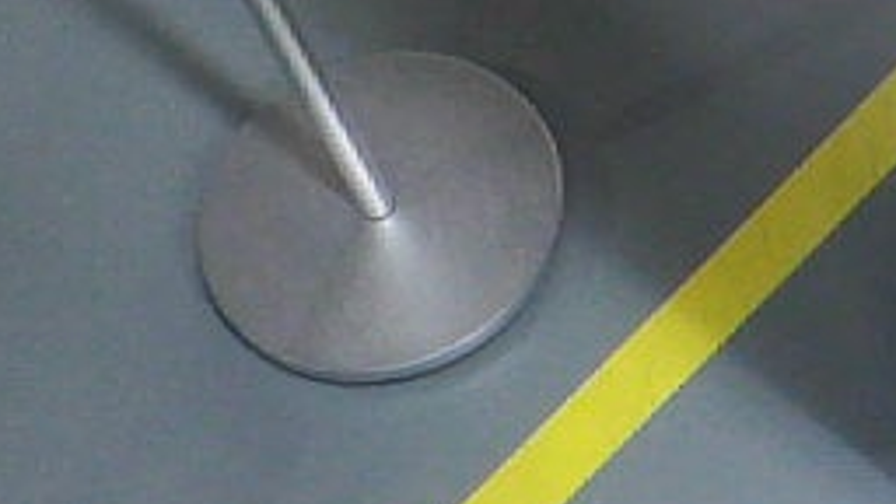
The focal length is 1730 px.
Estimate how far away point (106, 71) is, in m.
1.423
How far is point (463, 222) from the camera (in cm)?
126.8
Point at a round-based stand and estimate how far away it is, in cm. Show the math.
Position in the image: (341, 295)
Opposite edges: (227, 316), (544, 123)
Span in pixels = √((544 - 227)² + (316 - 123)²) = 371 px
Real span ≈ 27.5 cm
Distance = focal length × real span / span in pixels = 1730 × 27.5 / 371 = 128.2 cm
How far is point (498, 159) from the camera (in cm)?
128.7
